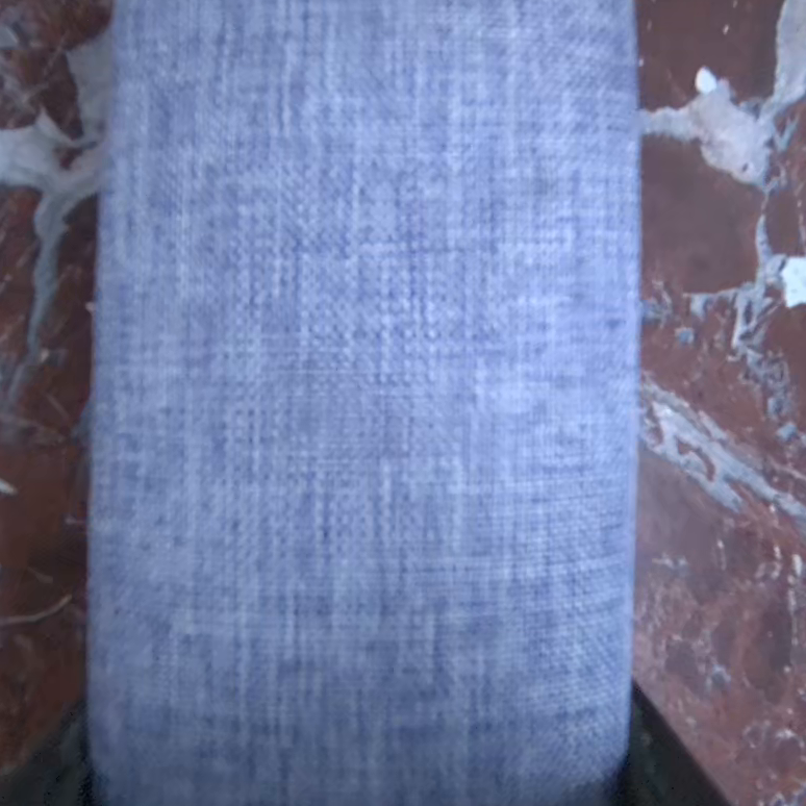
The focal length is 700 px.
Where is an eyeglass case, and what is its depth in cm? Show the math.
Position in the image: (361, 350)
Opposite edges: (94, 363), (638, 367)
Apparent size = √((638 - 94)² + (367 - 363)²) = 544 px
Physical size ≈ 5.9 cm
Distance = focal length × physical size / apparent size = 700 × 5.9 / 544 = 7.6 cm
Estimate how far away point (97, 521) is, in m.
0.076
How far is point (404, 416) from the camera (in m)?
0.069
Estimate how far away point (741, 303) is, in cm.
13.8
